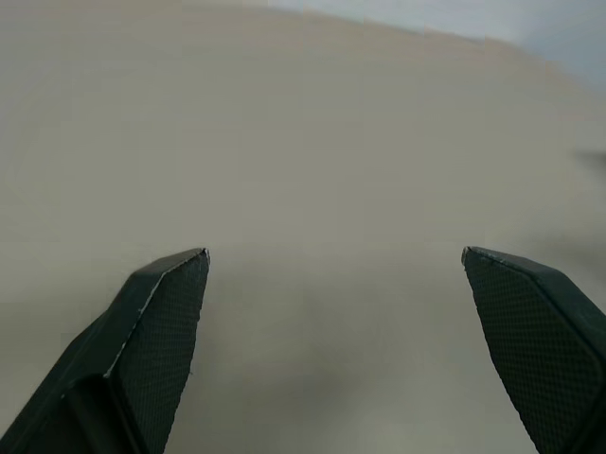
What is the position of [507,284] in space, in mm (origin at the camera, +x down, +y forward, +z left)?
(12, 81, -45)

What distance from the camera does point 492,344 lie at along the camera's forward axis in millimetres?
86

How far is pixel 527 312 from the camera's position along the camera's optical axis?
7.4 centimetres

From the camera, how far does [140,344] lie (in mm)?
64

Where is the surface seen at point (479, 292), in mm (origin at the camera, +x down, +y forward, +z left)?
(16, 93, -44)

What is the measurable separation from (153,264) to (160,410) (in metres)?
0.030

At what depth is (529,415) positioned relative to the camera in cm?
7.2

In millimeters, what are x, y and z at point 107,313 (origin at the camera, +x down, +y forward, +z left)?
(15, 65, 34)

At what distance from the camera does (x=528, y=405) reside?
0.072 m

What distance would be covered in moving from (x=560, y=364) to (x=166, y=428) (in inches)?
2.91

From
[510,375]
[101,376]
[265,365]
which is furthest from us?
[265,365]

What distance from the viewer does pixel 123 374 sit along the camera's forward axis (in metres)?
0.059

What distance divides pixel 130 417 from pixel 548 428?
7.3 cm

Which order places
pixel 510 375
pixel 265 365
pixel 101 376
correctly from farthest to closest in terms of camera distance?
pixel 265 365
pixel 510 375
pixel 101 376

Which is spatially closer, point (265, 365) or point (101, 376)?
point (101, 376)

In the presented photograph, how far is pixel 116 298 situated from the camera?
0.068m

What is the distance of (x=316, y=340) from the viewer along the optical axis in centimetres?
13.9

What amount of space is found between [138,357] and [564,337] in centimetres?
7.4

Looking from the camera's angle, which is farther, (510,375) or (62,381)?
(510,375)

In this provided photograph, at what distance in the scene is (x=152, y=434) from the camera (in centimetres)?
6.7

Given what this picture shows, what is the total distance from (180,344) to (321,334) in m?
0.071

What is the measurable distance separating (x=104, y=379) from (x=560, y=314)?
77 millimetres
